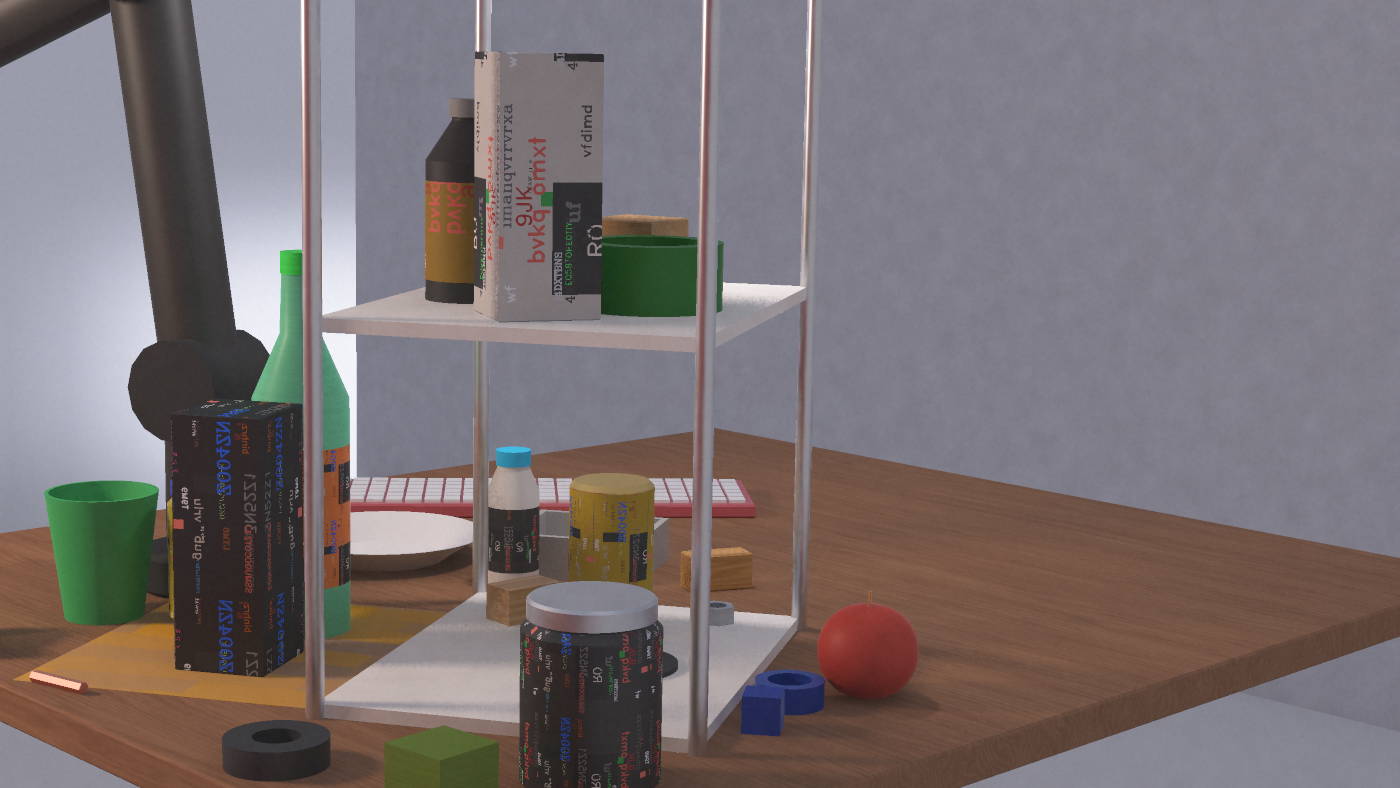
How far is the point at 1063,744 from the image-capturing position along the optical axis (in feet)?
5.194

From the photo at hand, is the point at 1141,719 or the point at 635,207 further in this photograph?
the point at 635,207

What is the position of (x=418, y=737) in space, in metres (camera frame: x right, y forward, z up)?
(-0.170, 1.340, -0.208)

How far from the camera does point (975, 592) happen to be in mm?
1931

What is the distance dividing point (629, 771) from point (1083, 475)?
156.15 inches

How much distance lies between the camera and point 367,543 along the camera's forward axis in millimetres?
2055

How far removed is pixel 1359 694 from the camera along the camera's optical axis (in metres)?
4.765

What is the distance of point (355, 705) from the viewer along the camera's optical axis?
1.532 m

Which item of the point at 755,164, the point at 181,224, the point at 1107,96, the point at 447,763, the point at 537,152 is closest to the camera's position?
the point at 447,763

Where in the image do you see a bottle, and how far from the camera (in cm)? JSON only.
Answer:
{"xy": [513, 517], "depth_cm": 189.4}

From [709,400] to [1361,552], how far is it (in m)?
0.943

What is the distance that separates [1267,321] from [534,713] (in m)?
3.736

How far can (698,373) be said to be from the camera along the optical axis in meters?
1.428

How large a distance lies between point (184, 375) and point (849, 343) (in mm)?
3950

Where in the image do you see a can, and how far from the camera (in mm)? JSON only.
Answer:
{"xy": [612, 529], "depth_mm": 1689}

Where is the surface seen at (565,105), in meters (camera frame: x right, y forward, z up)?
(-0.090, 1.480, 0.193)

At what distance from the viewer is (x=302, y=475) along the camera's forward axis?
1.676m

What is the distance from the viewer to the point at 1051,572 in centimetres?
201.2

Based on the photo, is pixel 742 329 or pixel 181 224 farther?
pixel 181 224
